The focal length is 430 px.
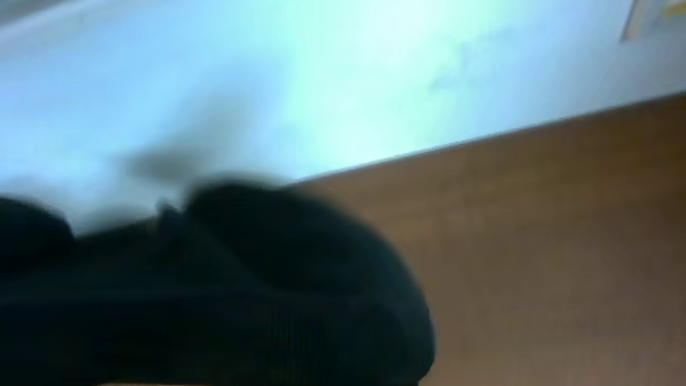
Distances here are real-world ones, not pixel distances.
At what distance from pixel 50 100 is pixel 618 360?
748mm

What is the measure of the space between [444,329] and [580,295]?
168 mm

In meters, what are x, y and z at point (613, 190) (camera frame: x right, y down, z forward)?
(0.358, -0.003, 0.570)

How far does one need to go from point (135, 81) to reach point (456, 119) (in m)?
0.44

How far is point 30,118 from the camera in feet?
1.82

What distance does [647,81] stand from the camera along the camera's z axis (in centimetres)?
59.9

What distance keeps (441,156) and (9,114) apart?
1.985 ft

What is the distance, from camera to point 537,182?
60.3cm

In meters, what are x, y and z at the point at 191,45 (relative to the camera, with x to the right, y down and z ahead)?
(-0.173, -0.169, 0.486)

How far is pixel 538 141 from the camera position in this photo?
63.6 cm

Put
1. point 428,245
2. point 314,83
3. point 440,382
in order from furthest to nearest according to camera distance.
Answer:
point 428,245 > point 314,83 > point 440,382

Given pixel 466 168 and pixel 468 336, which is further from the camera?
pixel 466 168

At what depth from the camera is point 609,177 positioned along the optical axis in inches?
22.88

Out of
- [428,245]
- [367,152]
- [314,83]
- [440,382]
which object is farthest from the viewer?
[367,152]

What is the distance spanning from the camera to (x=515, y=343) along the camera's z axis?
506mm

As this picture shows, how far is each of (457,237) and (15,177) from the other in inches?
26.89

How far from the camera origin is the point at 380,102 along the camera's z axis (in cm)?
58.6

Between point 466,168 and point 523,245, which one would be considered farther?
point 466,168

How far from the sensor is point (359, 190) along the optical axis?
67.5 centimetres

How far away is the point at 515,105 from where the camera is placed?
0.61 meters

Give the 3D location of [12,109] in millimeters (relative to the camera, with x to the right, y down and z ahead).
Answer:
(-429, -109, 538)

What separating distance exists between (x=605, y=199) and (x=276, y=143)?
0.46 m

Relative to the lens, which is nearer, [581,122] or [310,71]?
[310,71]
